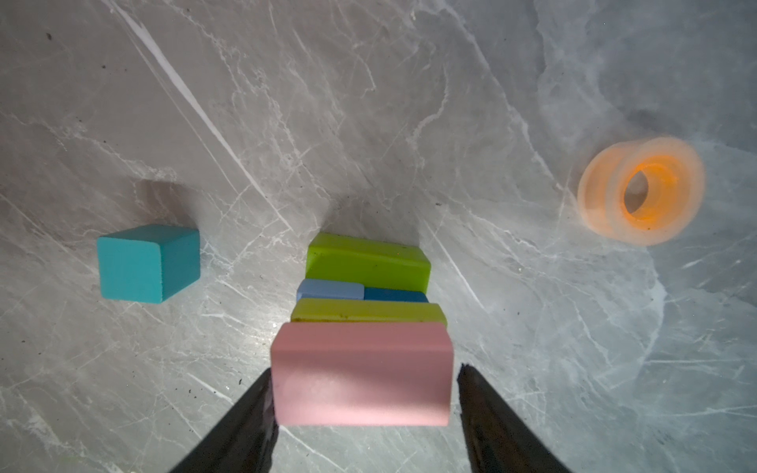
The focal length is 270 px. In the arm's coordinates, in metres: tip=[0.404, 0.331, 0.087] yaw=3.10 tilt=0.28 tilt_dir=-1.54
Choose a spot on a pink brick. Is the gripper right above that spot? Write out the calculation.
Pink brick: at (363, 373)
Where the gripper would land: (367, 381)
Error right in the picture ≈ -0.001 m
Error up in the picture ≈ 0.008 m
Picture right, in the arm's axes = (cos(yaw), sin(yaw)) = (cos(3.10), sin(3.10)) = (-0.999, 0.042)
Picture up, in the arm's axes = (-sin(yaw), cos(yaw)) = (-0.042, -0.999)
Move = error right · picture right + error up · picture up = -0.001 · (-0.999, 0.042) + 0.008 · (-0.042, -0.999) = (0.001, -0.008) m
Goal = tip + move = (0.404, 0.331) + (0.001, -0.008) = (0.405, 0.323) m
Length of the move = √(0.001² + (-0.008)²) = 0.008 m
Lined up (within 0.02 m)? 0.008 < 0.02, so yes
